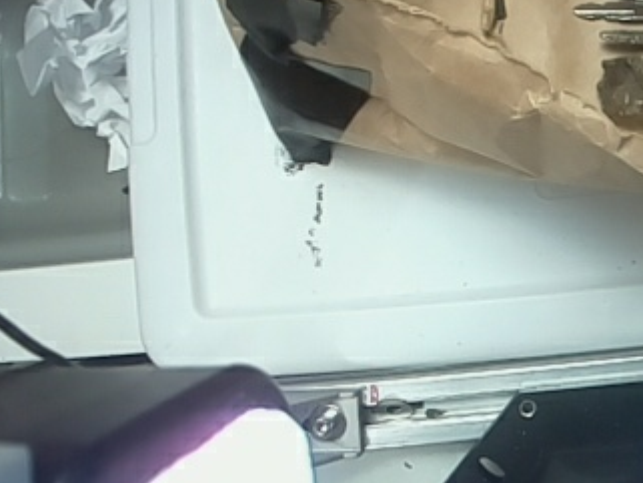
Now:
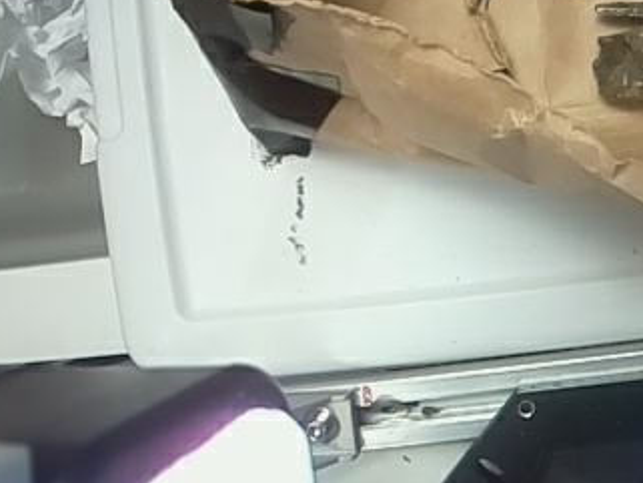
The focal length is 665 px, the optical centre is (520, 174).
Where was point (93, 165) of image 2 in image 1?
[121, 171]
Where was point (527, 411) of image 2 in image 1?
[529, 411]
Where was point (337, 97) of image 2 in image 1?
[365, 97]
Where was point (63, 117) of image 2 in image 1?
[94, 126]
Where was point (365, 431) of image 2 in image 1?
[370, 430]
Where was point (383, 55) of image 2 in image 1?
[418, 42]
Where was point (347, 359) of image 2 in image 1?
[356, 359]
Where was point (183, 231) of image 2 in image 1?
[205, 232]
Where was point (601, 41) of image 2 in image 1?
[605, 64]
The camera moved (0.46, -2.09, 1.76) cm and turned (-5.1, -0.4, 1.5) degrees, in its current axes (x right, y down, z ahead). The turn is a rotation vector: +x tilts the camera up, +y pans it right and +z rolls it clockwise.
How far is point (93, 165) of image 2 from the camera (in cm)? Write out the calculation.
Match in image 1: (121, 171)
Lens distortion: too large to triangulate
Depth ≈ 30.6 cm
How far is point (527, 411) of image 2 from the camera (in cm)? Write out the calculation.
Match in image 1: (529, 411)
Lens distortion: small
Without the rotation = (529, 411) rotated by (5.1, 0.4, -1.5) degrees = (539, 346)
Parallax in y = 346 - 411 = -65 px
Pixels from centre = 346 - 174 = 172 px
Depth = (focal length * move down - pixels from centre * move ahead) / parallax = (665 * (-2.09) - 172 * 1.76) / (-65) = (-1389.85 - 302.72) / (-65) = -1692.57 / (-65) = 26.0 cm
